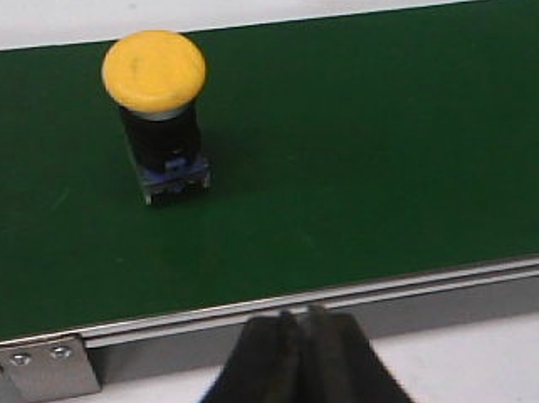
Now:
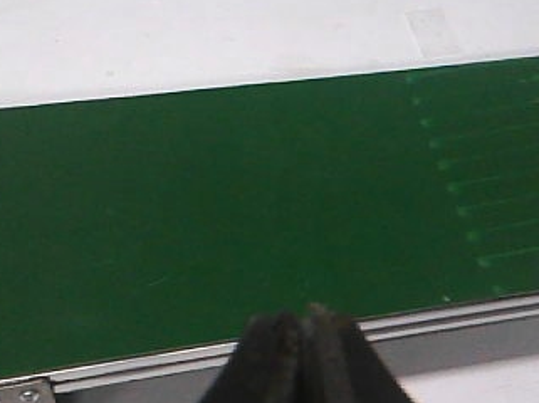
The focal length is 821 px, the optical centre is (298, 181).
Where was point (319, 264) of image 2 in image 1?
[357, 216]
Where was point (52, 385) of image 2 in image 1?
[84, 341]
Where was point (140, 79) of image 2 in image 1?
[164, 12]
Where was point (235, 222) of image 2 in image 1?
[269, 171]
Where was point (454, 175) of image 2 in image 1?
[499, 120]
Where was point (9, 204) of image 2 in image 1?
[33, 151]
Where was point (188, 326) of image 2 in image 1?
[222, 282]
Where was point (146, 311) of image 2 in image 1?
[178, 265]
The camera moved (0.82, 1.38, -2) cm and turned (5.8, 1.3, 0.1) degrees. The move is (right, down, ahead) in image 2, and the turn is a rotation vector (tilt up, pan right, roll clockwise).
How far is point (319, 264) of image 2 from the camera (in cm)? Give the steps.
Same point in image 1: (357, 216)
Lens distortion: small
Without the rotation = (357, 216) rotated by (-5.8, -1.3, -0.1) degrees = (339, 300)
Shift in y = 300 - 264 = 36 px
Pixels from centre = 300 - 181 = 119 px
Depth = (focal length * move down - pixels from centre * move ahead) / shift = (821 * 1.38 - 119 * (-2)) / 36 = (1132.98 - (-238)) / 36 = 1370.98 / 36 = 38.1 cm
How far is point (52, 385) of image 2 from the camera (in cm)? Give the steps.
Same point in image 1: (84, 341)
Lens distortion: small
Without the rotation = (84, 341) rotated by (-5.8, -1.3, -0.1) degrees = (59, 431)
Shift in y = 431 - 385 = 46 px
Pixels from centre = 431 - 181 = 250 px
Depth = (focal length * move down - pixels from centre * move ahead) / shift = (821 * 1.38 - 250 * (-2)) / 46 = (1132.98 - (-500)) / 46 = 1632.98 / 46 = 35.5 cm
